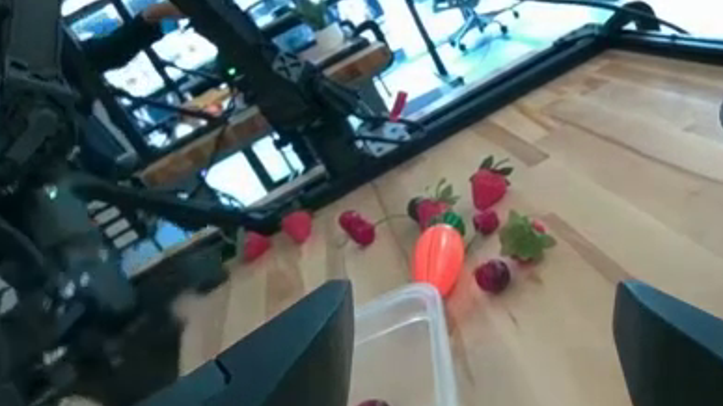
**Question:** Report the depth value at the spot at pixel (554, 60). Reply in plain English.
**Answer:** The distance from the camera to the spot at pixel (554, 60) is 75.3 centimetres.

**Question:** Report the depth value at the spot at pixel (498, 215). Reply in plain English.
**Answer:** The distance from the camera to the spot at pixel (498, 215) is 50.8 centimetres.

**Question:** Report the depth value at the spot at pixel (504, 41). Reply in plain English.
**Answer:** The distance from the camera to the spot at pixel (504, 41) is 349.2 centimetres.

**Question:** Report the depth value at the spot at pixel (507, 36). Reply in plain English.
**Answer:** The distance from the camera to the spot at pixel (507, 36) is 350.6 centimetres.

**Question:** Report the depth value at the spot at pixel (315, 73). Reply in plain English.
**Answer:** The distance from the camera to the spot at pixel (315, 73) is 72.5 centimetres.

**Question:** Report the depth value at the spot at pixel (384, 224). Reply in plain English.
**Answer:** The distance from the camera to the spot at pixel (384, 224) is 61.5 centimetres.

**Question:** What's the distance to the spot at pixel (483, 269) from the camera position? Reply in plain English.
**Answer:** The z-distance from the camera to the spot at pixel (483, 269) is 41.7 centimetres.

**Question:** Tell me how far it is between the spot at pixel (315, 73) and the spot at pixel (507, 36). Reply in plain English.
**Answer:** The distance of the spot at pixel (315, 73) from the spot at pixel (507, 36) is about 304.4 centimetres.

